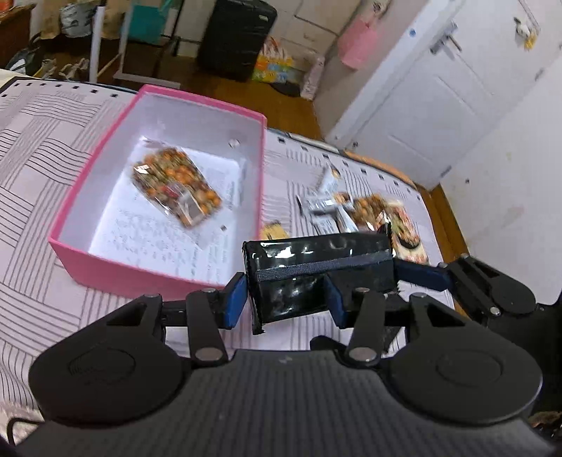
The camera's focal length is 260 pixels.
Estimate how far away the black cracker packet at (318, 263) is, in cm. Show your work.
True size: about 4.7 cm
Edge pixels: (315, 236), (324, 310)
Size in pixels = sqrt((324 - 315)^2 + (310 - 236)^2) = 75 px
Distance = focal length * true size / size in pixels = 260 * 4.7 / 75 = 16.3 cm
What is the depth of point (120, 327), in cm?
6.2
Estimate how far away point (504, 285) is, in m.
0.14
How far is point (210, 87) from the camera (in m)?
1.34
